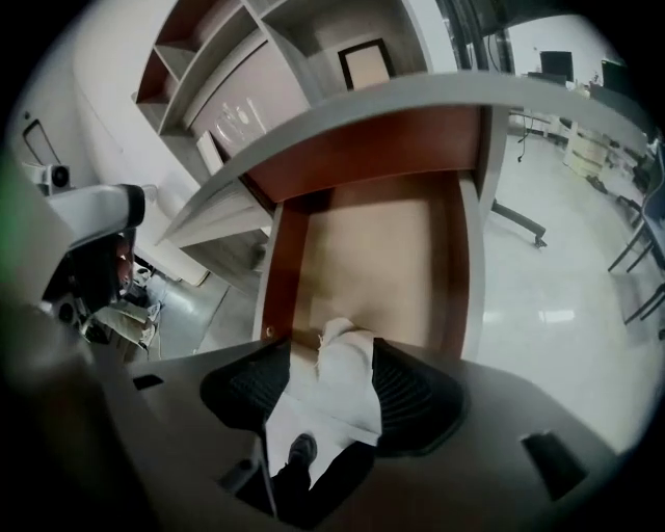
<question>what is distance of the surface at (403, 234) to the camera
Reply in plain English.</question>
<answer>The estimated depth of the surface at (403, 234) from the camera is 6.1 inches.</answer>
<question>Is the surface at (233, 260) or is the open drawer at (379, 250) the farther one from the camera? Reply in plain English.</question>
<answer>As for the surface at (233, 260) and the open drawer at (379, 250), the farther away is the surface at (233, 260).</answer>
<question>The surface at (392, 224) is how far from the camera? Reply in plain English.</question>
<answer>The estimated depth of the surface at (392, 224) from the camera is 6.4 inches.</answer>
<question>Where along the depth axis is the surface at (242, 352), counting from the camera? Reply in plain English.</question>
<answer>Along the camera's viewing axis, the surface at (242, 352) is 2.2 inches out.</answer>
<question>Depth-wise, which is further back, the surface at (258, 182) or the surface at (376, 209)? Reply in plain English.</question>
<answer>As for the surface at (258, 182) and the surface at (376, 209), the farther away is the surface at (376, 209).</answer>
